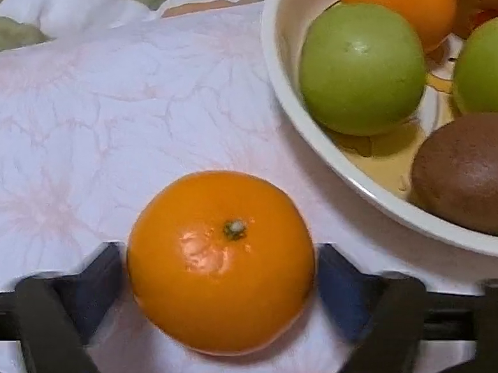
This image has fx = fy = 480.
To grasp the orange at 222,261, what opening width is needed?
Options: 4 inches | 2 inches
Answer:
2 inches
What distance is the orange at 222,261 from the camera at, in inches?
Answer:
4 inches
